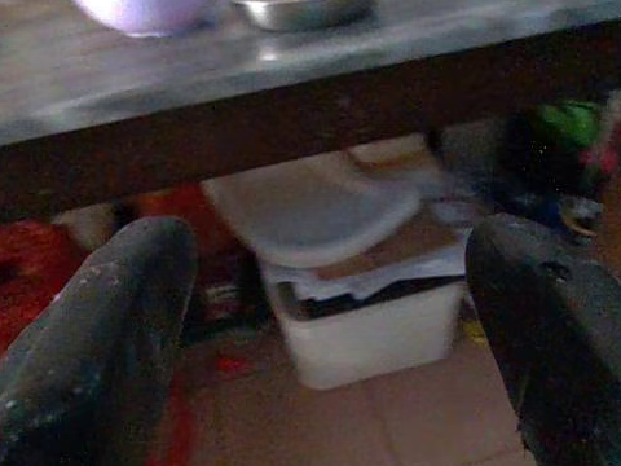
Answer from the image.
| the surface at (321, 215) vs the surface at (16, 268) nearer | surface at (16, 268) |
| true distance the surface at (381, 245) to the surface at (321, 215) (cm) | 11.1 |
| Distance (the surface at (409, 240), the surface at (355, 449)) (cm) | 35.2 |
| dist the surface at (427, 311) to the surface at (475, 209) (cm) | 19.4 |
